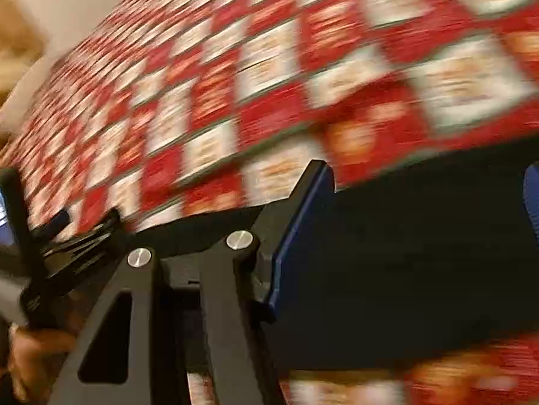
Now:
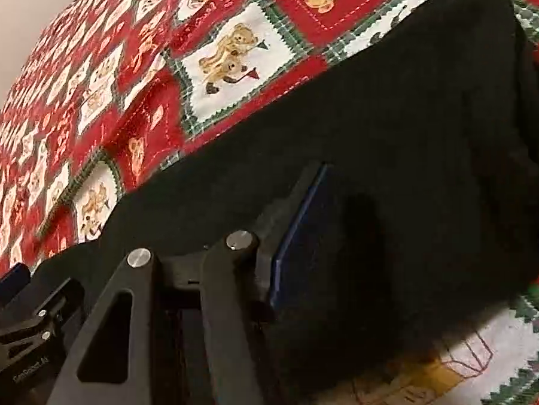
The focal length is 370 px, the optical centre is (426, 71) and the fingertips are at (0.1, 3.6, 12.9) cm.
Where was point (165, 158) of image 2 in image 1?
[416, 151]
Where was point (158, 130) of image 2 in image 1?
[396, 125]
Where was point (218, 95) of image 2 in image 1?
[461, 108]
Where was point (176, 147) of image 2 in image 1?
[428, 144]
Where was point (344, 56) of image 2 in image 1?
out of view
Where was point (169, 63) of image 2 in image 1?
[397, 67]
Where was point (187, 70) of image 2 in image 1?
[420, 78]
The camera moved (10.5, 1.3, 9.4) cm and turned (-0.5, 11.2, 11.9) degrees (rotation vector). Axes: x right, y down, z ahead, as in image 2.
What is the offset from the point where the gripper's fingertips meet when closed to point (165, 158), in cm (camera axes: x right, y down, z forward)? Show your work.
Same point in image 1: (416, 151)
Lens distortion: too large to triangulate
Depth ≈ 18.0 cm
Right of the camera ≈ -16.0 cm
Down from the camera ≈ 5.3 cm
From the fingertips = (right, down, depth) - fingertips = (-16.0, 5.3, 18.0) - (0.1, 3.6, 12.9) = (-16.1, 1.7, 5.1) cm
Between the fingers? no
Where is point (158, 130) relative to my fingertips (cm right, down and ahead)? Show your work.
Same point in image 1: (396, 125)
Lens distortion: too large to triangulate
Depth ≈ 19.9 cm
Right of the camera ≈ -18.1 cm
Down from the camera ≈ 4.0 cm
From the fingertips = (right, down, depth) - fingertips = (-18.1, 4.0, 19.9) - (0.1, 3.6, 12.9) = (-18.2, 0.4, 7.0) cm
Between the fingers? no
